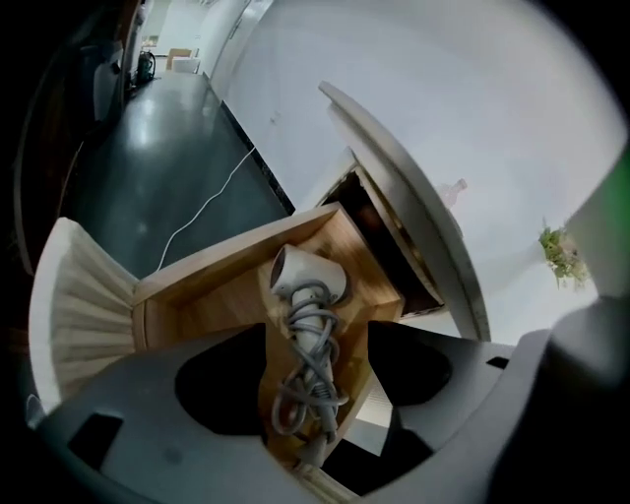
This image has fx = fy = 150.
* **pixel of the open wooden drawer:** (212,296)
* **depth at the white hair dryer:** 180 millimeters
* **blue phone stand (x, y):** can't see any blue phone stand
